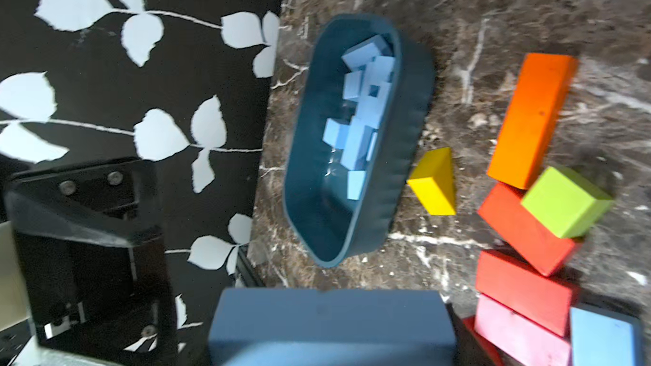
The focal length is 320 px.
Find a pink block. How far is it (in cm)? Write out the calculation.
Position in the image: (539, 349)
Edges: (514, 358), (534, 323)
Apparent span = sqrt((534 - 514)^2 + (358 - 323)^2) = 40 px
Real span: about 2.8 cm
Depth = focal length * real span / apparent span = 320 * 2.8 / 40 = 22.4 cm
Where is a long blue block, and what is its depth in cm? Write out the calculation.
Position in the image: (304, 349)
Edges: (209, 347), (453, 350)
Apparent span = sqrt((453 - 209)^2 + (350 - 347)^2) = 244 px
Real span: about 6.0 cm
Depth = focal length * real span / apparent span = 320 * 6.0 / 244 = 7.9 cm
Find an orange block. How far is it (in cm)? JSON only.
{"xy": [549, 70], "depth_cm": 22.0}
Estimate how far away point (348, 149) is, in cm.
39.9
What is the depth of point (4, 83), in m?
0.524
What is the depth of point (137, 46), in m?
0.609
